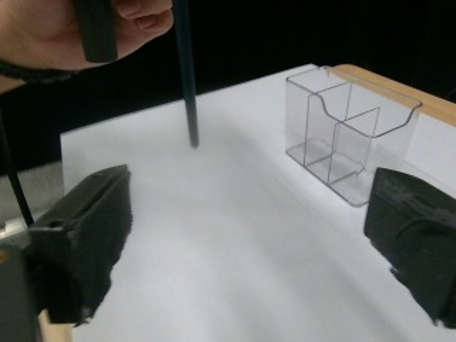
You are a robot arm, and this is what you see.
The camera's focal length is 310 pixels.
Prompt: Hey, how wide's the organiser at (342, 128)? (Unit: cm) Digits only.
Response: 13.1

